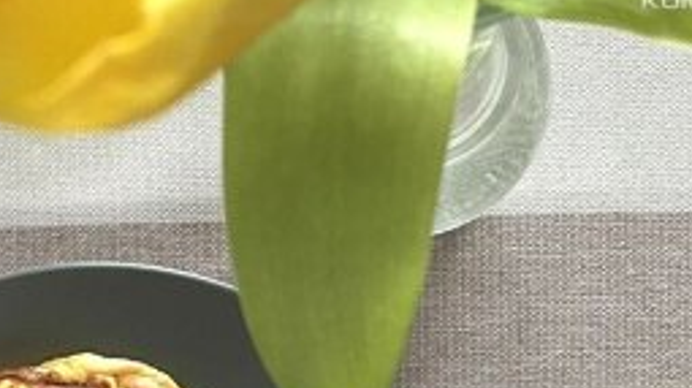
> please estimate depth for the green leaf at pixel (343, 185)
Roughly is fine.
0.63 m
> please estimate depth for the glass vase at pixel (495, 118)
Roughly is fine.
0.87 m
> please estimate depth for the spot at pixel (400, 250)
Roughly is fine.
0.63 m
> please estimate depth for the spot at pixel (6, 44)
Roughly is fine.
0.57 m
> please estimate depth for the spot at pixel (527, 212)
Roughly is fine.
0.92 m
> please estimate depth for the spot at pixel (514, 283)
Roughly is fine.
0.92 m
